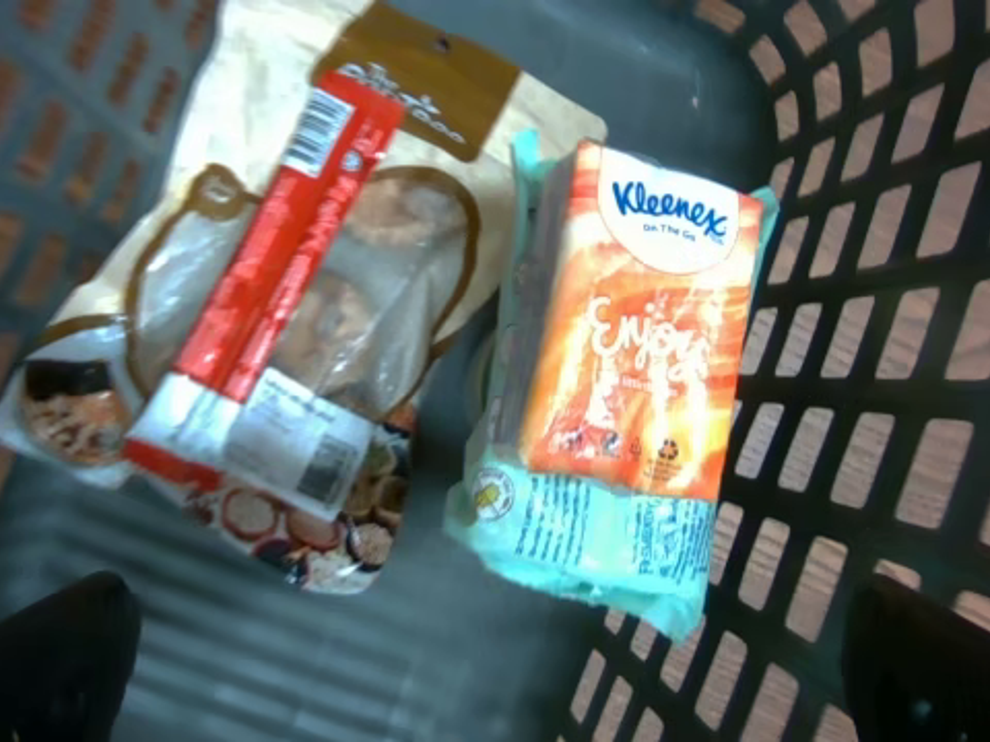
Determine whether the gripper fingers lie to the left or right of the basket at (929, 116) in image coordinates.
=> Left.
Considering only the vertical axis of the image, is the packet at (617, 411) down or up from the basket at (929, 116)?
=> Down.
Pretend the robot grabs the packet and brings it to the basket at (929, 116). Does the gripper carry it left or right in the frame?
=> Right.
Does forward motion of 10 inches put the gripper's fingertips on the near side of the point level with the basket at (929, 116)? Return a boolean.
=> False
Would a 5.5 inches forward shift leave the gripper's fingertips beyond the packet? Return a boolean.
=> True
